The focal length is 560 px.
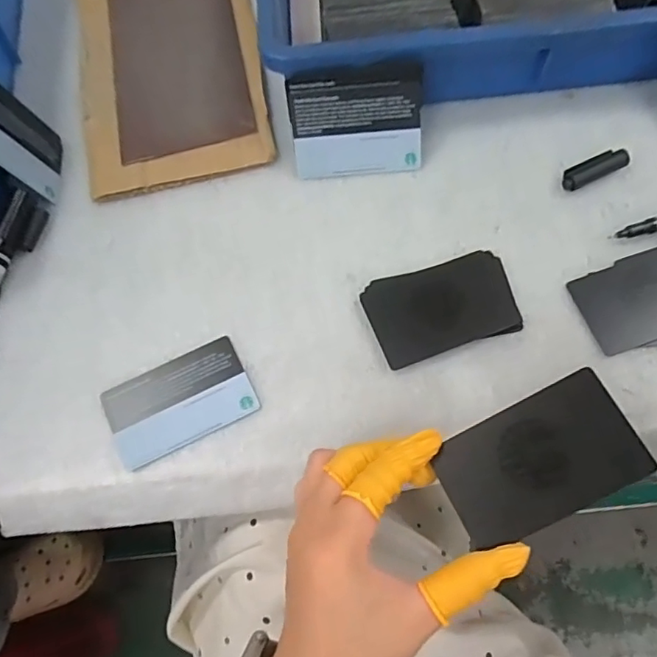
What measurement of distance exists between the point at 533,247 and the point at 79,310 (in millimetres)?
295

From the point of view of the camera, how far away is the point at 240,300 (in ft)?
1.19

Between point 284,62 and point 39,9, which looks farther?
point 39,9

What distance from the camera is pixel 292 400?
0.33 meters

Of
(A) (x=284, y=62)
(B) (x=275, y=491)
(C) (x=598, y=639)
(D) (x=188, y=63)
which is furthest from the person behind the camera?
(C) (x=598, y=639)

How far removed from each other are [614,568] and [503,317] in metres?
0.85

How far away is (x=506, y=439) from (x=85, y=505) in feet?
0.79

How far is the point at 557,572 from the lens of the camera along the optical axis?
96.7cm

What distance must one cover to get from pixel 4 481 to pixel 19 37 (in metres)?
0.34

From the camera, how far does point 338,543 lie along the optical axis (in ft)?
0.72

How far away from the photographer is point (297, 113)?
1.242ft

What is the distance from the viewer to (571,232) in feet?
1.20

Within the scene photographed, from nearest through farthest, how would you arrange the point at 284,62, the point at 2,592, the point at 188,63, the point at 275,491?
the point at 275,491 < the point at 284,62 < the point at 188,63 < the point at 2,592

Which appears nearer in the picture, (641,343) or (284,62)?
(641,343)

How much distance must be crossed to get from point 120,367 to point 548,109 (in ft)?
1.11

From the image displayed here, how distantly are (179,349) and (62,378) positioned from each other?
0.236ft

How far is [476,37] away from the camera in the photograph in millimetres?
361

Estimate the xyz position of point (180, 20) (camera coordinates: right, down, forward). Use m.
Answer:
(-0.115, -0.238, 0.461)

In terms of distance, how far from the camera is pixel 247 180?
1.309ft

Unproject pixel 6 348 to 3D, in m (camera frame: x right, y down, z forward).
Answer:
(-0.202, 0.013, 0.354)

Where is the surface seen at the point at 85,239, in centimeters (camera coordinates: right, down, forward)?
(-16.4, -5.9, 38.8)

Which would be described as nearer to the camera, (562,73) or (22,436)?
(22,436)

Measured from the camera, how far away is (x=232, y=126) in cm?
40.9
